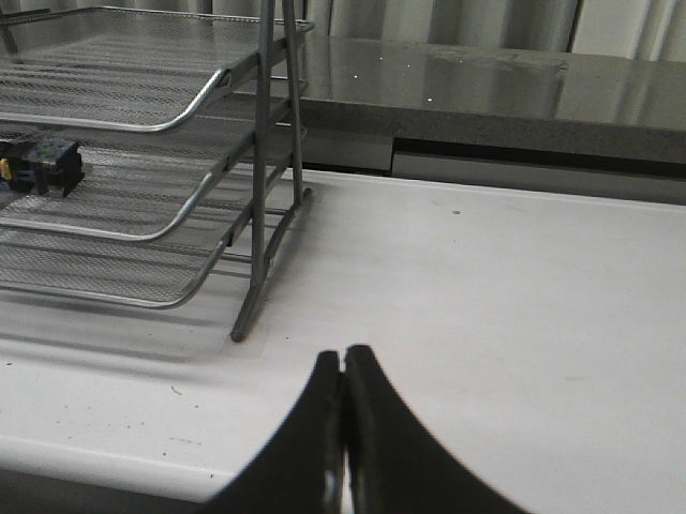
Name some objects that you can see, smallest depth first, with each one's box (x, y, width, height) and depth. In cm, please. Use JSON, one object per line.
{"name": "black plastic object", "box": [0, 138, 84, 59], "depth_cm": 35.4}
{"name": "metal mesh tray rack", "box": [0, 7, 259, 125], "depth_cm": 44.8}

